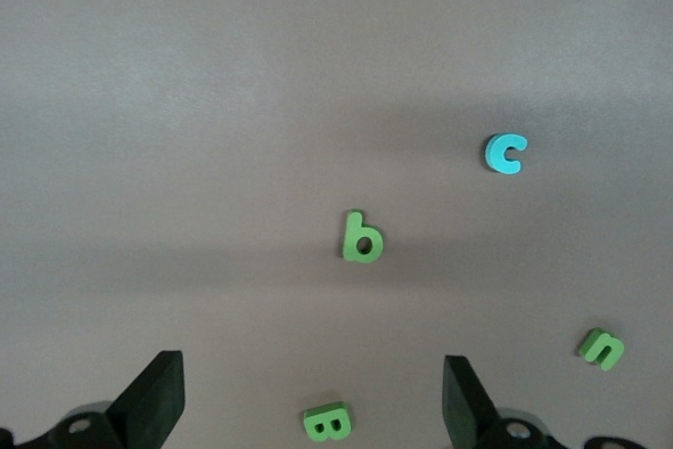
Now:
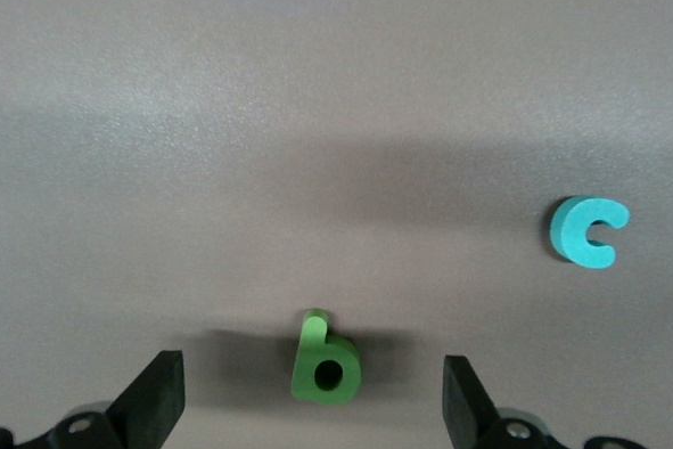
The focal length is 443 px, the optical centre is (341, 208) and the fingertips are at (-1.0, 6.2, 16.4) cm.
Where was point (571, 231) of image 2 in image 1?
[496, 154]
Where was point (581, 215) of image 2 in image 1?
[501, 144]
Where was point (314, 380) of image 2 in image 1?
[356, 248]
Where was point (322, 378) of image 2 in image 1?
[361, 246]
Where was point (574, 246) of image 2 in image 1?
[498, 162]
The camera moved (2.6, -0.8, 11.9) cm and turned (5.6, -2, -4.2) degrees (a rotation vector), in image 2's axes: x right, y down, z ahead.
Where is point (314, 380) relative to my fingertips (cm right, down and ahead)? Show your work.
Same point in image 1: (356, 248)
Lens distortion: small
With the camera's turn undone = (356, 248) rotated by (-5.6, 2, 4.2) degrees = (367, 294)
Disparity in y = 294 - 380 = -86 px
Pixels from centre = 294 - 208 = 86 px
Depth = (focal length · move down - pixels from centre · move ahead) / disparity = (443 · (-0.8) - 86 · 11.9) / (-86) = (-354.4 - 1023.4) / (-86) = -1377.8 / (-86) = 16.0 cm
Right of the camera = (x - centre x) · depth / focal length = (314 - 341) · 16.0 / 443 = -1.0 cm
Down from the camera = (y - centre y) · depth / focal length = (380 - 208) · 16.0 / 443 = 6.2 cm
From the fingertips = (right, down, depth) - fingertips = (-1.0, 6.2, 16.0) - (-1.0, 6.2, 16.4) = (0.0, 0.0, -0.4) cm
Would closing now pinch that exact spot? yes
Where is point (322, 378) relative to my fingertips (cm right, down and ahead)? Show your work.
Same point in image 1: (361, 246)
Lens distortion: small
With the camera's turn undone = (361, 246) rotated by (-5.6, 2, 4.2) degrees = (372, 292)
Disparity in y = 292 - 378 = -86 px
Pixels from centre = 292 - 208 = 84 px
Depth = (focal length · move down - pixels from centre · move ahead) / disparity = (443 · (-0.8) - 84 · 11.9) / (-86) = (-354.4 - 999.6) / (-86) = -1354 / (-86) = 15.7 cm
Right of the camera = (x - centre x) · depth / focal length = (322 - 341) · 15.7 / 443 = -0.7 cm
Down from the camera = (y - centre y) · depth / focal length = (378 - 208) · 15.7 / 443 = 6.0 cm
From the fingertips = (right, down, depth) - fingertips = (-0.7, 6.0, 15.7) - (-1.0, 6.2, 16.4) = (0.3, -0.2, -0.7) cm
Would closing now pinch that exact spot? yes
